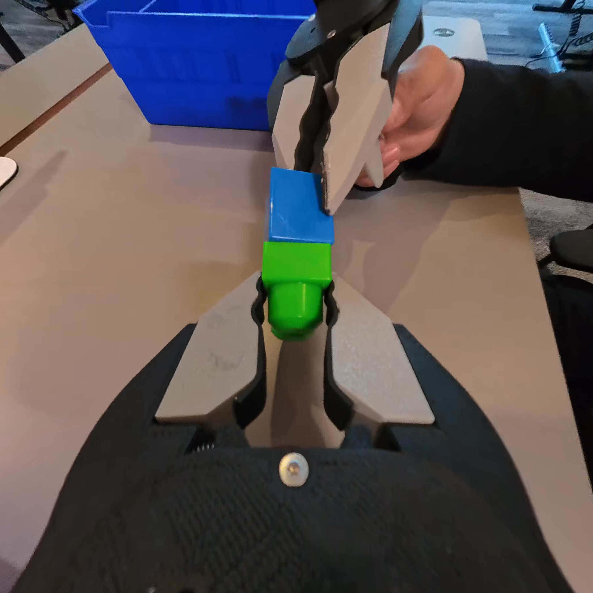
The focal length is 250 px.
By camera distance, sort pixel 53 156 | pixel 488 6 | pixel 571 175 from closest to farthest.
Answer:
pixel 571 175 → pixel 53 156 → pixel 488 6

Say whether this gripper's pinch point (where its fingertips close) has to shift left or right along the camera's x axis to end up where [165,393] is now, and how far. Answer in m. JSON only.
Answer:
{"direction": "left", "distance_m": 0.036}

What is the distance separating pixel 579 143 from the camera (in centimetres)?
21.8

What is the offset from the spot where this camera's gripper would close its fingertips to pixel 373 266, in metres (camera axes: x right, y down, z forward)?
(0.066, -0.012, 0.061)

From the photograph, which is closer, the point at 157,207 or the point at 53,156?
the point at 157,207

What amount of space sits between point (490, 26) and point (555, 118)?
3487mm

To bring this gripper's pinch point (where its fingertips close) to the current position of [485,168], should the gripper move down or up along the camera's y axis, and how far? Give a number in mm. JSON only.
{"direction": "up", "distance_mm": 109}

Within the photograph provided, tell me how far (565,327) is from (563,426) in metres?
0.266

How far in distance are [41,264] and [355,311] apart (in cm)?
28.3

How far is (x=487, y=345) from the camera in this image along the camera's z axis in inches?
7.06

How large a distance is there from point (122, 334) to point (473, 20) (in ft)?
2.480

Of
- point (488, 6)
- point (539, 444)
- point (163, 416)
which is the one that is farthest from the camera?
point (488, 6)

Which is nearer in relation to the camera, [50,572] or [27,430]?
[50,572]

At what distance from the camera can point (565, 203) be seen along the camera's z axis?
4.178ft

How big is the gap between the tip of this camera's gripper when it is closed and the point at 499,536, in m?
0.128

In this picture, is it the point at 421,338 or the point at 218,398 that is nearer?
the point at 218,398

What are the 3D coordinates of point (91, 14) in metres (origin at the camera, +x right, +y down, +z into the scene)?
(-0.203, -0.279, 0.246)

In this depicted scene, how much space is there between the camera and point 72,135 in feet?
1.042

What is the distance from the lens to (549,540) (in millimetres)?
131

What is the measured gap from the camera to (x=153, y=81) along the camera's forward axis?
0.895ft

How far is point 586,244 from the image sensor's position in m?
0.396

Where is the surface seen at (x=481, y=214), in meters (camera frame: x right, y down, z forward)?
(0.177, -0.078, 0.238)

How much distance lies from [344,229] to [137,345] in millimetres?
198

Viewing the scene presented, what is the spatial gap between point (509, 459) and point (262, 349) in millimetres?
68

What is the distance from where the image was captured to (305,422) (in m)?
0.160

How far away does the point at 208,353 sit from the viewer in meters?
0.081

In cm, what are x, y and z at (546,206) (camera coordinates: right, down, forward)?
(127.9, -46.1, 127.4)
